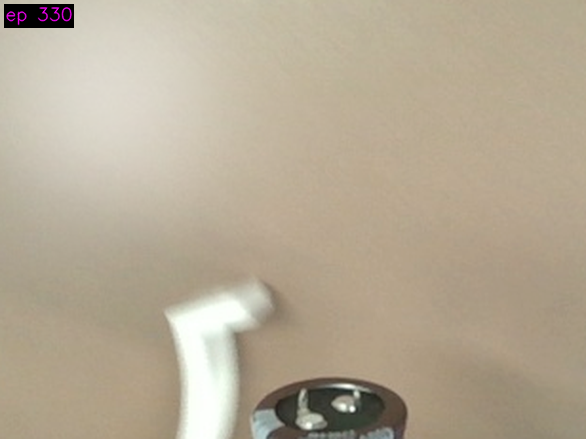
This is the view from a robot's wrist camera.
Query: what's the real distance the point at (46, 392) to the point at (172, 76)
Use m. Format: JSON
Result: {"result_m": 0.13}
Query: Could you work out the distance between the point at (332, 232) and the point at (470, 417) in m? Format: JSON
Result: {"result_m": 0.08}
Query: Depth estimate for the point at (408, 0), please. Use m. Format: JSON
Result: {"result_m": 0.24}
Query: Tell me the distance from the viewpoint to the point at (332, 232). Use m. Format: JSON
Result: {"result_m": 0.26}
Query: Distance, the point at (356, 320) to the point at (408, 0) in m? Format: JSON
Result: {"result_m": 0.11}
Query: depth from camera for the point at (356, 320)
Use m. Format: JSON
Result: {"result_m": 0.26}
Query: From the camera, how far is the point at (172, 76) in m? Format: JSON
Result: {"result_m": 0.26}
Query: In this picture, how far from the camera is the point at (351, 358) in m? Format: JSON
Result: {"result_m": 0.26}
